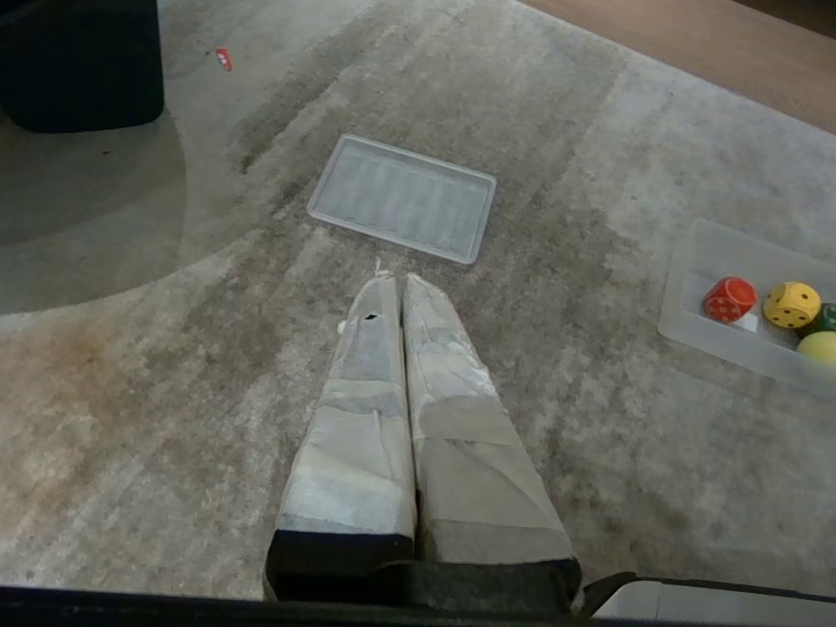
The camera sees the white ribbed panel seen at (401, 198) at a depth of 90 centimeters.
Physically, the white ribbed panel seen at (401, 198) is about 27 centimeters in length.
